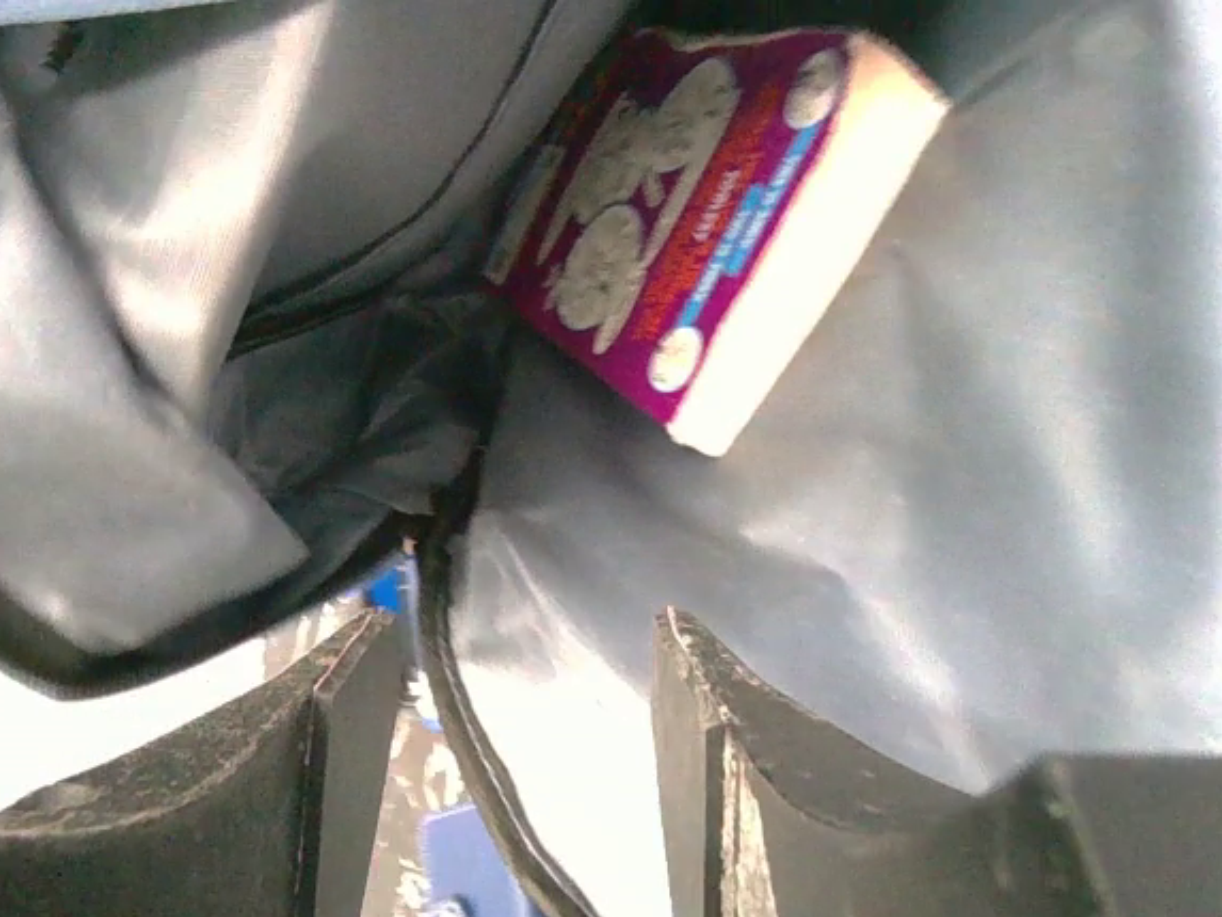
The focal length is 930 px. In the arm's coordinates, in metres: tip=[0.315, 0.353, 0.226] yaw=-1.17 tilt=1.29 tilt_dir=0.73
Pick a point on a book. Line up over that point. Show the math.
Book: at (728, 150)
Where the gripper would land: (900, 680)
Error right in the image ~ -0.044 m
Error up in the image ~ 0.183 m
Image right, in the arm's axes = (cos(yaw), sin(yaw)) = (cos(-1.17), sin(-1.17)) = (0.390, -0.921)
Image up, in the arm's axes = (-sin(yaw), cos(yaw)) = (0.921, 0.390)
Move = error right * image right + error up * image up = -0.044 * (0.390, -0.921) + 0.183 * (0.921, 0.390) = (0.151, 0.112) m
Goal = tip + move = (0.315, 0.353) + (0.151, 0.112) = (0.466, 0.465) m
Length of the move = sqrt(0.151**2 + 0.112**2) = 0.188 m
Lined up to begin with (within 0.02 m)? 0.188 >= 0.02, so no
